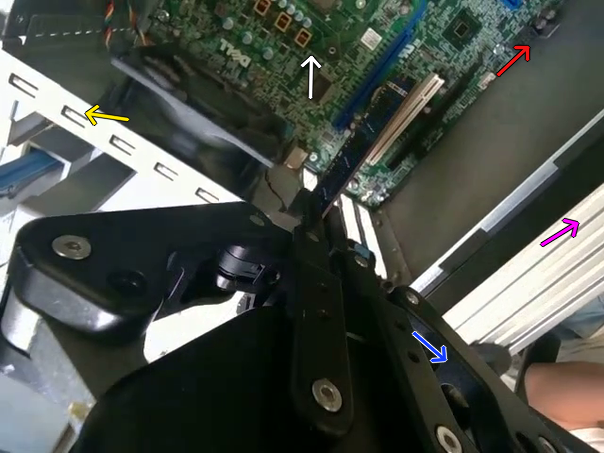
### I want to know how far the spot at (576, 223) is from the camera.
382 mm

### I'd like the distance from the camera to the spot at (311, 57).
288 mm

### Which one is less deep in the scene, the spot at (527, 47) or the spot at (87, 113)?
The spot at (87, 113)

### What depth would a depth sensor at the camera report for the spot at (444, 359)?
100 mm

